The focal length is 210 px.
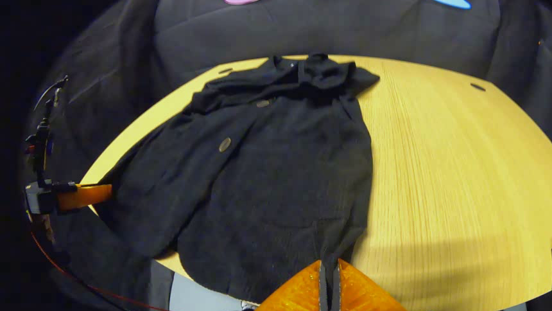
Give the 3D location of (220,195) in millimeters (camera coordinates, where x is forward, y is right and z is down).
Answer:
(206, -57, 42)

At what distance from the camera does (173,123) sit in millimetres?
361

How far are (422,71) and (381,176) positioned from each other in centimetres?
55.9

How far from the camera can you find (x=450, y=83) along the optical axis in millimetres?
408

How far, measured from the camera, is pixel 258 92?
1.217ft

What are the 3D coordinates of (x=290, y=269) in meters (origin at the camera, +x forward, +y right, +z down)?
(0.129, 0.007, 0.090)

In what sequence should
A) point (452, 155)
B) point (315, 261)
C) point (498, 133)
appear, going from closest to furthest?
1. point (315, 261)
2. point (452, 155)
3. point (498, 133)

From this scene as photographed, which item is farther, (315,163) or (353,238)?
(315,163)

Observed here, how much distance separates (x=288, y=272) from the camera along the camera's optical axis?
12.7 centimetres

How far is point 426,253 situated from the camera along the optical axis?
114 mm

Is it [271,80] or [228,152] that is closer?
[228,152]

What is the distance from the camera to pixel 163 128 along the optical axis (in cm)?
36.5

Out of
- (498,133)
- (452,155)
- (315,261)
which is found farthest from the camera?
(498,133)

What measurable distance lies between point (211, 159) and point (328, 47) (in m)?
0.741

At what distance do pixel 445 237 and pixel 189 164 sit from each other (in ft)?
0.950

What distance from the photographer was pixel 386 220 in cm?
14.9

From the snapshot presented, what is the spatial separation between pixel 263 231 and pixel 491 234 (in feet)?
0.695

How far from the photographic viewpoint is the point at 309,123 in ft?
0.890

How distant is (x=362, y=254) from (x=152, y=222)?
0.703 feet

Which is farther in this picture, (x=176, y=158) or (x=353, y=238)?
(x=176, y=158)

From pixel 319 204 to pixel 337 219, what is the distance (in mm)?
24

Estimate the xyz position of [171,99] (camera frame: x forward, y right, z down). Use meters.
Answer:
(0.579, -0.331, -0.207)

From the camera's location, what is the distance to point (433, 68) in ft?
1.747
